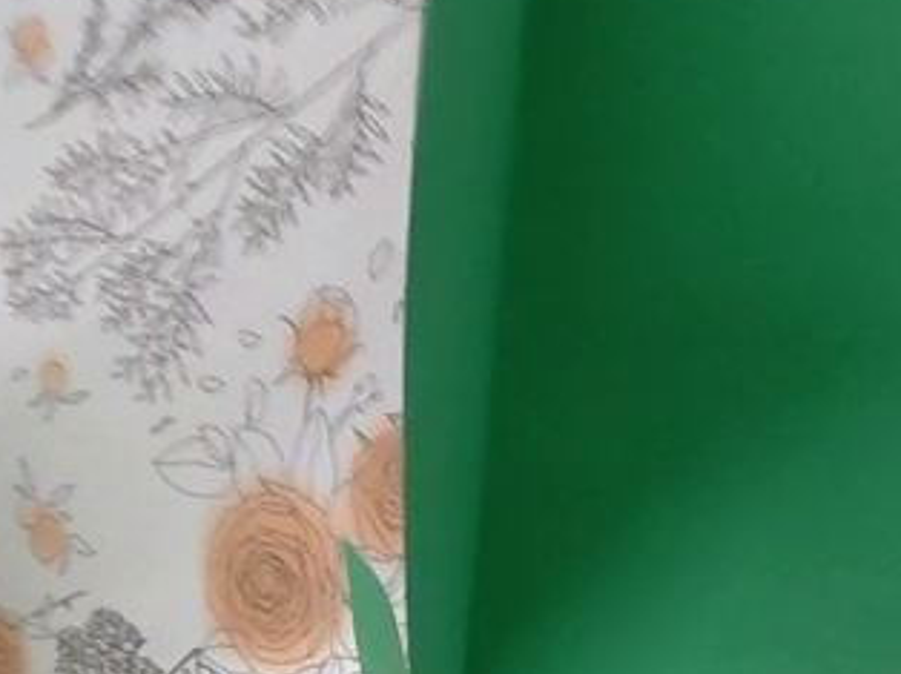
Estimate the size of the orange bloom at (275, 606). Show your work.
Real span ≈ 4.2 cm
Edge pixels: (275, 486), (275, 672)
Apparent span = 672 - 486 = 186 px
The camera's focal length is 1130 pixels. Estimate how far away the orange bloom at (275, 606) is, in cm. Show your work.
Distance from the camera = focal length · real span / apparent span = 1130 · 4.2 / 186 = 25.5 cm
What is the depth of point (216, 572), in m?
0.261
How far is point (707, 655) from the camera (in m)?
0.179
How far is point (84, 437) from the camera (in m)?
0.289
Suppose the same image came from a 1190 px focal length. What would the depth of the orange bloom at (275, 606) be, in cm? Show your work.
Distance from the camera = focal length · real span / apparent span = 1190 · 4.2 / 186 = 26.9 cm
